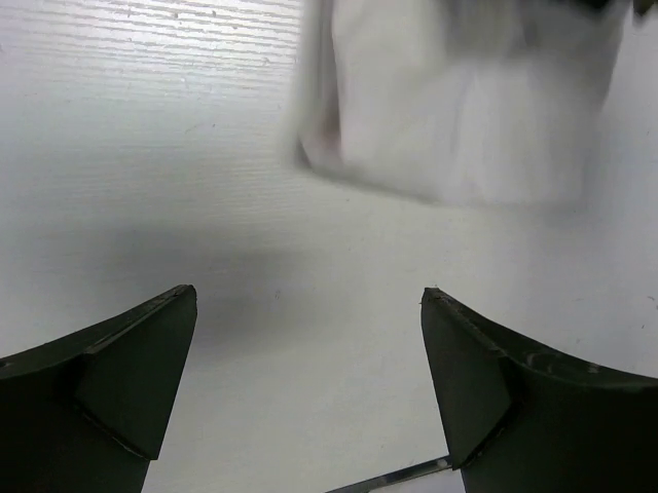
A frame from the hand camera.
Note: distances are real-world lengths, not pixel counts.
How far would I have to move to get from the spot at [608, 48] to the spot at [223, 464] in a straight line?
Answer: 0.425 metres
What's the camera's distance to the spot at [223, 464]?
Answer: 0.304 metres
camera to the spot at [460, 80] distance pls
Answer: 0.264 metres
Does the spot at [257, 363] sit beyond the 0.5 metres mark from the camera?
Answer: no
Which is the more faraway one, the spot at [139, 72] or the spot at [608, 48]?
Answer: the spot at [608, 48]
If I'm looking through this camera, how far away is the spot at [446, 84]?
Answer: 0.262 metres
